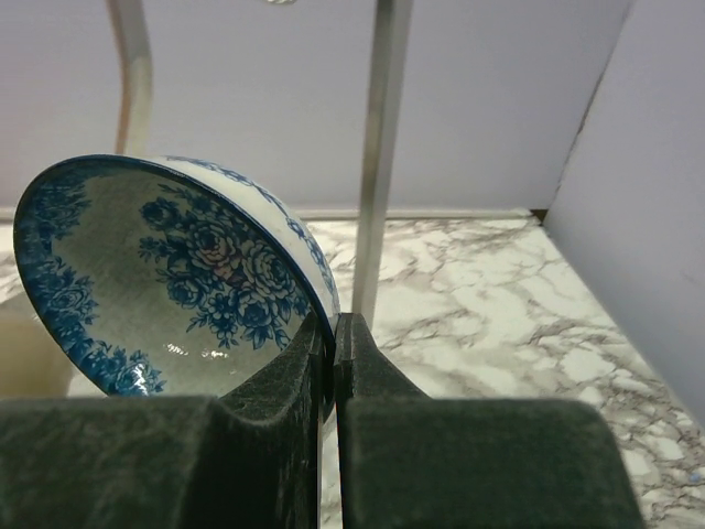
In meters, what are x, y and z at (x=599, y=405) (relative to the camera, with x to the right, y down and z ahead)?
(0.233, 0.132, 0.408)

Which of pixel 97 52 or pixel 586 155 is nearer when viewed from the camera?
pixel 97 52

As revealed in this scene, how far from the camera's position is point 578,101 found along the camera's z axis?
0.595 metres

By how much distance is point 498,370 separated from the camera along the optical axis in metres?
0.432

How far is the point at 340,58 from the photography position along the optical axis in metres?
0.523

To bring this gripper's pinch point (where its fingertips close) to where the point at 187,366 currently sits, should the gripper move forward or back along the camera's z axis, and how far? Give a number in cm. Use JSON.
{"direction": "forward", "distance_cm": 3.4}

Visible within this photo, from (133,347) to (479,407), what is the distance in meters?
0.178

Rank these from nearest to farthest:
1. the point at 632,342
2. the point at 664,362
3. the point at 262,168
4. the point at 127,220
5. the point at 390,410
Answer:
the point at 390,410 < the point at 127,220 < the point at 664,362 < the point at 632,342 < the point at 262,168

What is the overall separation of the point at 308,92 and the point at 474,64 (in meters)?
0.212

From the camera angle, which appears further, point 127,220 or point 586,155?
point 586,155

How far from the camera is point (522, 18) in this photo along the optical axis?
51.8cm

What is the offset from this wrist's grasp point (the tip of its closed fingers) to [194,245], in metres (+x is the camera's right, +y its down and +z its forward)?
(-0.057, -0.027, 0.024)

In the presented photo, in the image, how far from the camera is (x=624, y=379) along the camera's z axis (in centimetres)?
43.4

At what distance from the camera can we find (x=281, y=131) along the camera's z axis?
0.570 meters

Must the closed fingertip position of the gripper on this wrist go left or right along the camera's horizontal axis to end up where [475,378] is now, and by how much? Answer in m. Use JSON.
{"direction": "right", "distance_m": 0.125}

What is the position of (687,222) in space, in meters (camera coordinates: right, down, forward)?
(0.349, -0.046, 0.448)

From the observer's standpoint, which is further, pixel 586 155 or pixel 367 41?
pixel 586 155

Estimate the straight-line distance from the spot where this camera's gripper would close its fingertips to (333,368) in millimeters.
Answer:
43

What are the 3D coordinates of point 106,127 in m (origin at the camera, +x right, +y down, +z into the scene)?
(-0.312, -0.175, 0.540)

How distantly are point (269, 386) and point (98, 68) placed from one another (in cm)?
55.9

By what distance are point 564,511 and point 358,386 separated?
0.056 meters

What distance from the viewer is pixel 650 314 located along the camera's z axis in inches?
19.34

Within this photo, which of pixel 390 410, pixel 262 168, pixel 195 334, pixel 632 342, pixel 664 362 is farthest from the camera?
pixel 262 168

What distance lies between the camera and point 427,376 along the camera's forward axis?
42.1 cm

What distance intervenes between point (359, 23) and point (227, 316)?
44.2cm

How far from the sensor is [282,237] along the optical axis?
12.3 cm

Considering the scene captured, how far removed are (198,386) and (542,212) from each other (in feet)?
2.166
